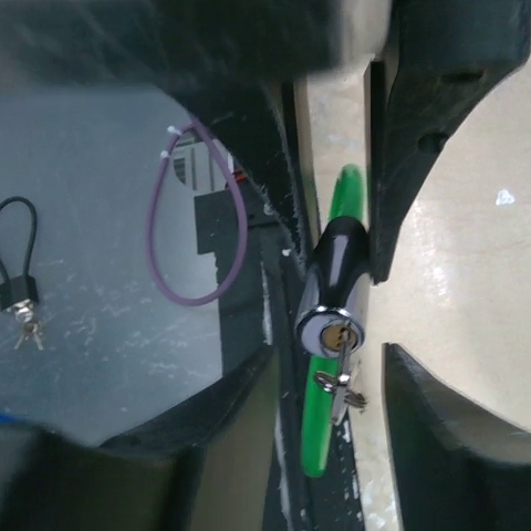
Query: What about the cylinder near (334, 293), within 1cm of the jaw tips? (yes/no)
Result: no
